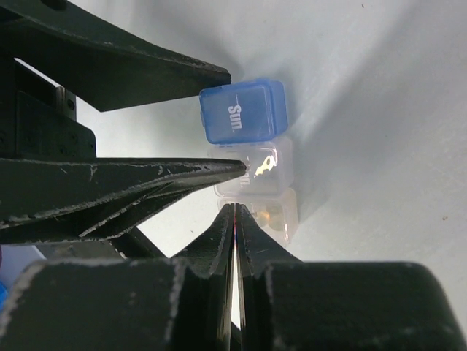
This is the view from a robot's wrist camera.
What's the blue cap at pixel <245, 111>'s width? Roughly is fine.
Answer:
~3 cm.
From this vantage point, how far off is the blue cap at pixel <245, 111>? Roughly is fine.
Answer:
~13 cm.
